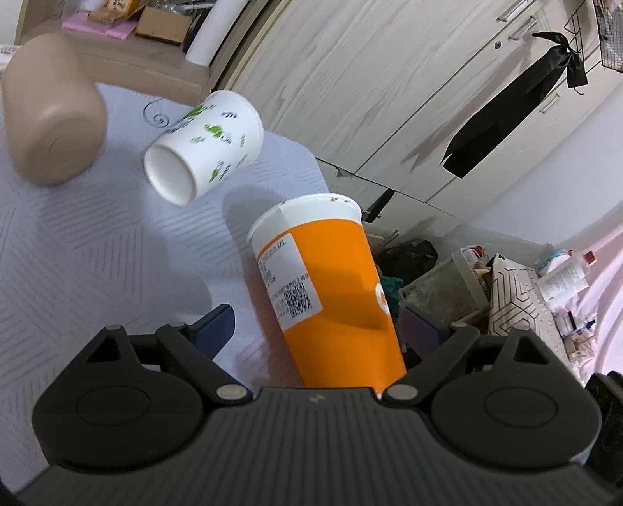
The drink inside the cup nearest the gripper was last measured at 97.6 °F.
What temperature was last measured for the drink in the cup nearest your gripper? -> It was last measured at 97.6 °F.
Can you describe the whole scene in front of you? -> Three cups are on a table with a pale, patterned cover, and the nearest one is between your gripper's dark fingers. Behind the table are light wood-look cupboards with metal handles, and a cluttered area with a bin or box and other items is on the right.
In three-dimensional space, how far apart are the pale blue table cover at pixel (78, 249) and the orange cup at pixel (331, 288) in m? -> 0.157
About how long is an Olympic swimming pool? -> 50 metres
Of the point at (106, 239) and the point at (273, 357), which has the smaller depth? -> point at (106, 239)
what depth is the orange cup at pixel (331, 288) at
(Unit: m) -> 0.157
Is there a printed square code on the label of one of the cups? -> Yes, there is.
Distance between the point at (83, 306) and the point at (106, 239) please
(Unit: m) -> 0.048
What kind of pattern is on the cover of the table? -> Groups of slanted parallel lines
